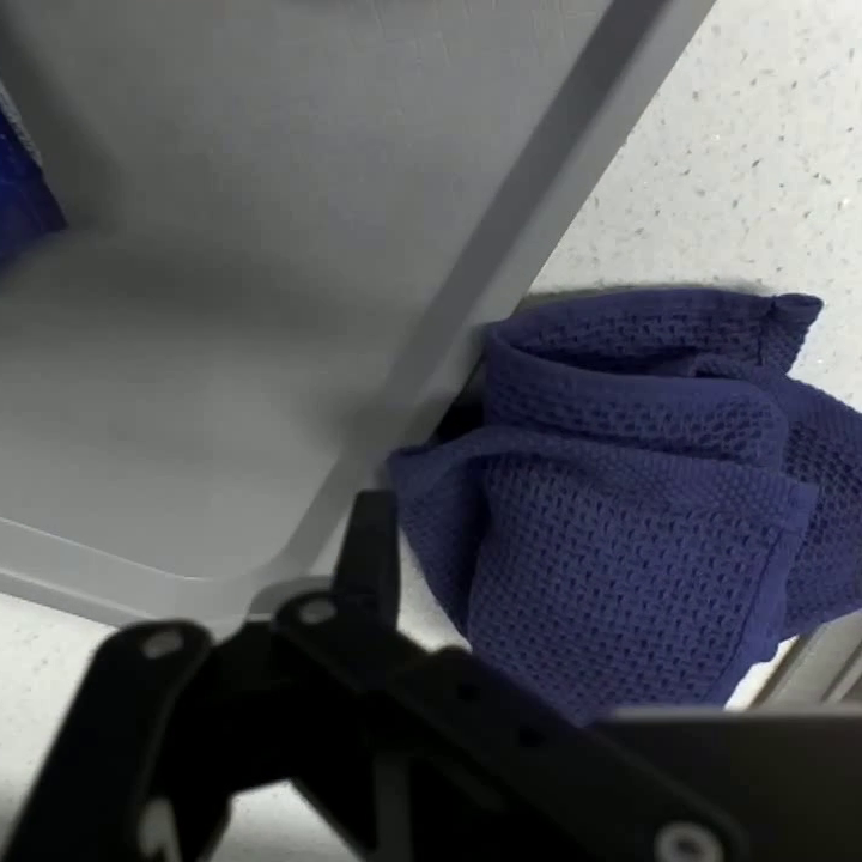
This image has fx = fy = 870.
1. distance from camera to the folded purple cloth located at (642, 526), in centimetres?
about 26.9cm
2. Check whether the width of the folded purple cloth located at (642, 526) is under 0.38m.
yes
